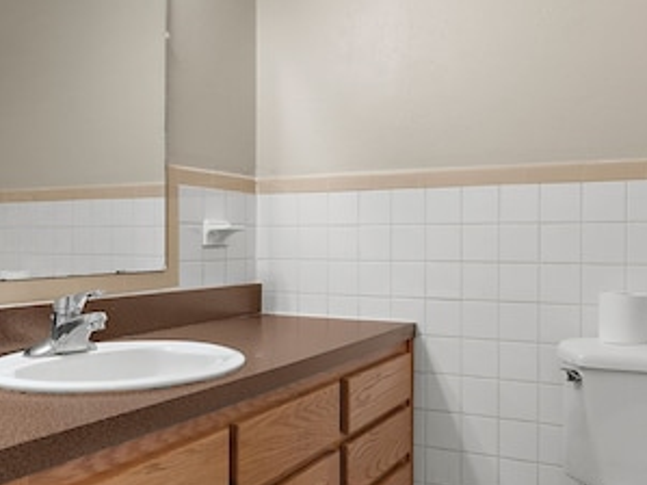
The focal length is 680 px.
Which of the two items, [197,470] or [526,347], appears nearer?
[197,470]

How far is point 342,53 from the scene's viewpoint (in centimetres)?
216

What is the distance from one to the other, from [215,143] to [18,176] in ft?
2.30

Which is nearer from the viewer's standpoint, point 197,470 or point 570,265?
point 197,470

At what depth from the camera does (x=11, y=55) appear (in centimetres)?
149

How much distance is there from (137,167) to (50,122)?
29 cm

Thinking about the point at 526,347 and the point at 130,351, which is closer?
the point at 130,351

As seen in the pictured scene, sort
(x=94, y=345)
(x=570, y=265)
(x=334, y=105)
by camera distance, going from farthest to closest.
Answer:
(x=334, y=105)
(x=570, y=265)
(x=94, y=345)

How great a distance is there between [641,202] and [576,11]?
1.80ft

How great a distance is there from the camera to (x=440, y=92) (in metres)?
2.01

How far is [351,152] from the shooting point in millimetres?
2140

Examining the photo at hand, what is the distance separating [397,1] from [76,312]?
132cm

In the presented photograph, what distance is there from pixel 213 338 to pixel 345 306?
0.56 metres

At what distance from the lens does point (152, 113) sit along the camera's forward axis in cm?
189

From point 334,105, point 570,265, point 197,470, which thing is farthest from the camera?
point 334,105

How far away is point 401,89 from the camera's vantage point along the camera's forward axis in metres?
2.06

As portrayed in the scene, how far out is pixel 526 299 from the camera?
1.87m

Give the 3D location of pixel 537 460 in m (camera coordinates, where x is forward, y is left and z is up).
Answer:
(1.86, -0.60, -0.60)

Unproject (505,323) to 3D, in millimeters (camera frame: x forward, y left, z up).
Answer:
(1900, -516, -230)

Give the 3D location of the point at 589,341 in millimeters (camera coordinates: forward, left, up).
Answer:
(1710, -682, -252)

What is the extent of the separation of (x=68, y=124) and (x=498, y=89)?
45.7 inches

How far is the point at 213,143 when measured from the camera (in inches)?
83.0

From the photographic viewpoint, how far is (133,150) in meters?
1.83
